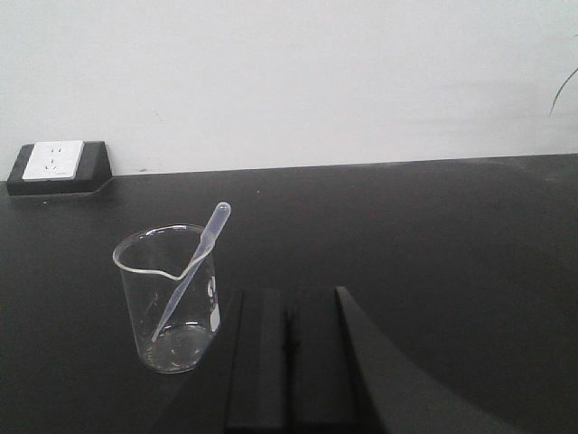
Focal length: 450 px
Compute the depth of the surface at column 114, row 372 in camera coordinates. 36.1 cm
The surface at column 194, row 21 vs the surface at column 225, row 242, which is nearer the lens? The surface at column 225, row 242
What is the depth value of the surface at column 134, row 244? 36.3 cm
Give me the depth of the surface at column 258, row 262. 51.3 cm
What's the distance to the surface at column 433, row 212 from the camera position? 62.1 cm
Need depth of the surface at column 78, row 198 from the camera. 73.6 cm
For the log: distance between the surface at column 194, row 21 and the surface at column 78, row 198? 35.0 cm
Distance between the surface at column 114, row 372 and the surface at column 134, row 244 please 10.4 cm
